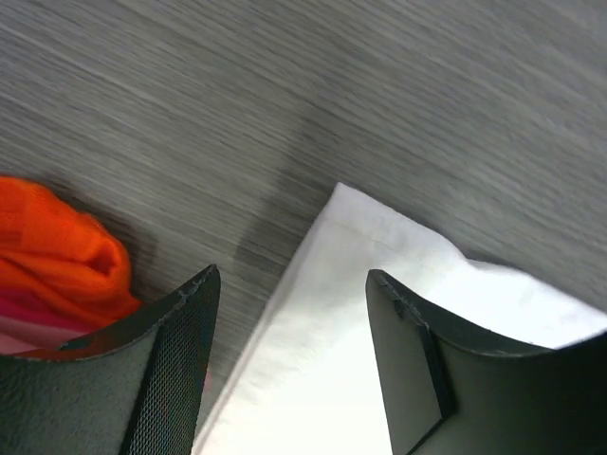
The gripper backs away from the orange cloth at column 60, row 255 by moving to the right.
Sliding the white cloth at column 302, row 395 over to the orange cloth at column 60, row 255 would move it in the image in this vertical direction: up.
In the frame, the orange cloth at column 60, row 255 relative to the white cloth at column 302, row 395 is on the left.
